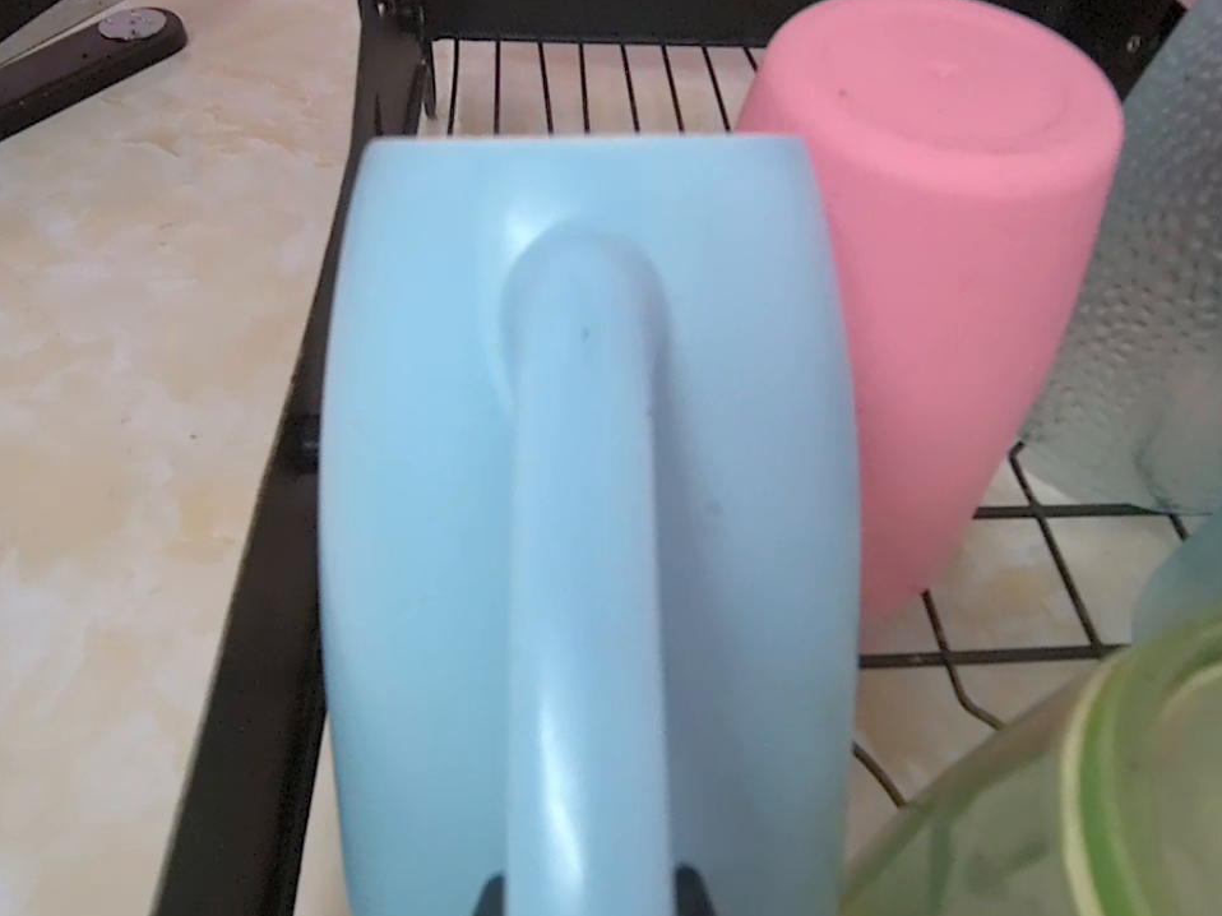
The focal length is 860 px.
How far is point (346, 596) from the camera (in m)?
0.103
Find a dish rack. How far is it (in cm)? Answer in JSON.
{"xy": [544, 17], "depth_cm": 36.0}
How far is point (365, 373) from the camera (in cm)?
9.9
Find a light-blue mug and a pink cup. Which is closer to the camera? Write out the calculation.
Light-blue mug: pixel (586, 416), depth ~ 8.0 cm
Pink cup: pixel (952, 112), depth ~ 13.4 cm
Comparison: 8.0 < 13.4
Answer: light-blue mug
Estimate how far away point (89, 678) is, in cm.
20.6
